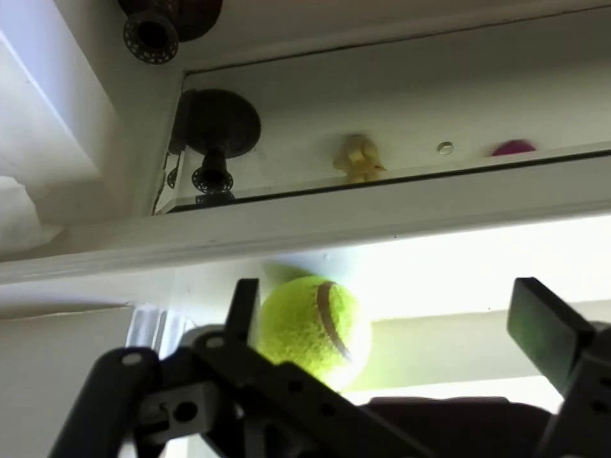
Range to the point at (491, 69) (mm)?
491
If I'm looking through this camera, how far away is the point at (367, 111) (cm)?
52.9
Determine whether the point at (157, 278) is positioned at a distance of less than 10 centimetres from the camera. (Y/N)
N
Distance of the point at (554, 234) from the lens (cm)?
24.3
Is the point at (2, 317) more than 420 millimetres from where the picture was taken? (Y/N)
N
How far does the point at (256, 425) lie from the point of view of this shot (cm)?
9.4
